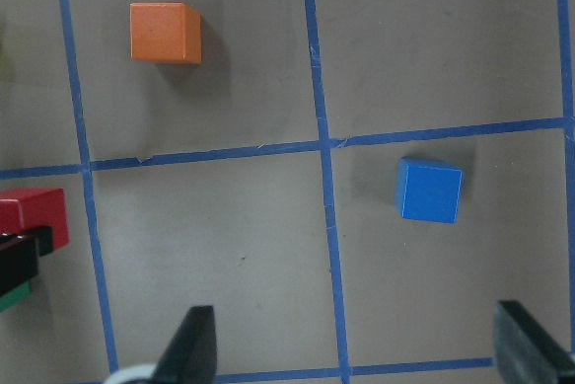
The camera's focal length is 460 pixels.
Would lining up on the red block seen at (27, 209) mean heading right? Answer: No
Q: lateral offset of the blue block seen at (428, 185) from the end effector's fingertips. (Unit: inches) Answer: Probably 3.3 in to the right.
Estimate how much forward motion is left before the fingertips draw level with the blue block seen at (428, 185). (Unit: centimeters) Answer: 24.3 cm ahead.
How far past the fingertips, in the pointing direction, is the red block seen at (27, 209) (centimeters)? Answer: 17.8 cm in the pointing direction.
